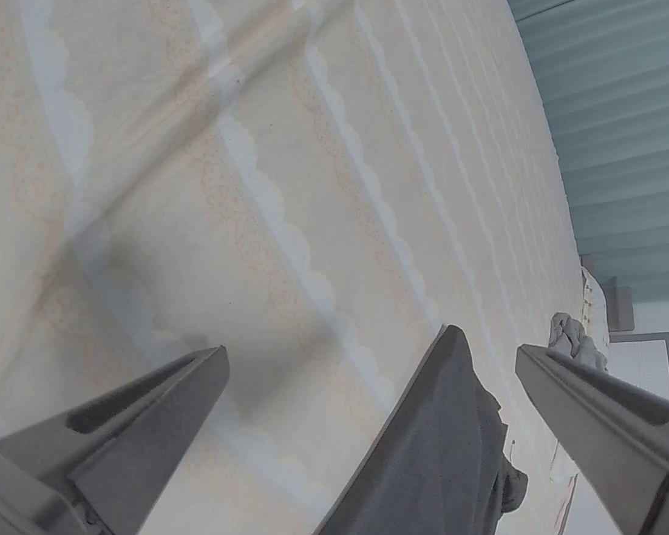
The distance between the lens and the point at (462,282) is 11.3 inches.
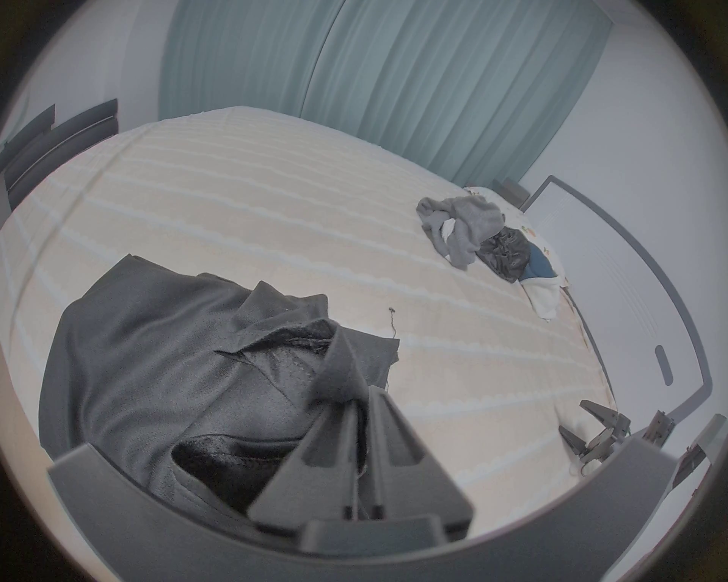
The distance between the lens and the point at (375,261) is 10.8 inches.
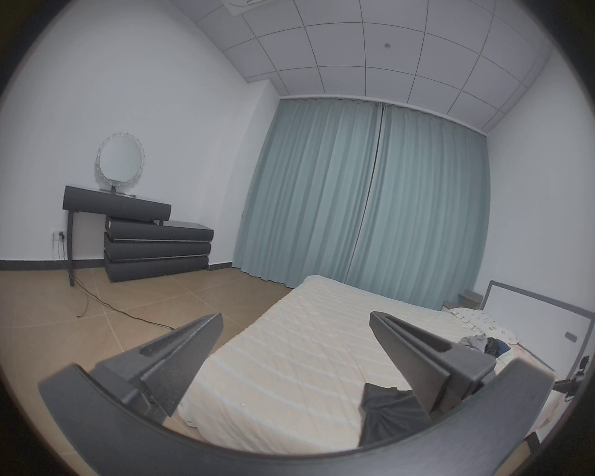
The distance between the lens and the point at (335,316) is 32.2 inches.
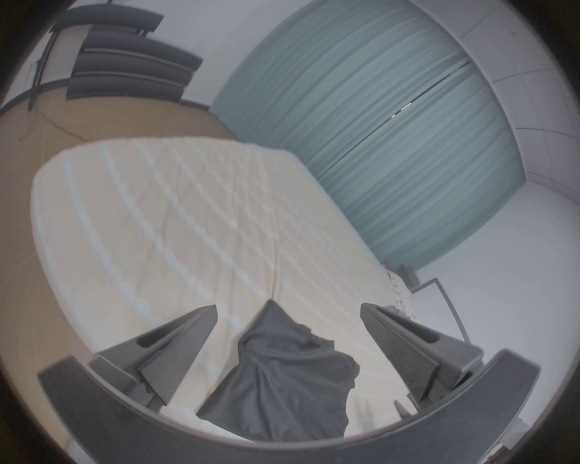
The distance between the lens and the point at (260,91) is 51.9 inches.
